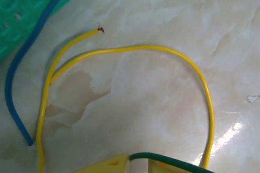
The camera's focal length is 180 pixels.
Looking down the gripper's axis, the fingertips are behind the cropped teal basket at (x=14, y=15) by 0.056 m.
In its own frame, the gripper should go toward the cropped teal basket at (x=14, y=15) by 0.081 m to the left and 0.070 m up.
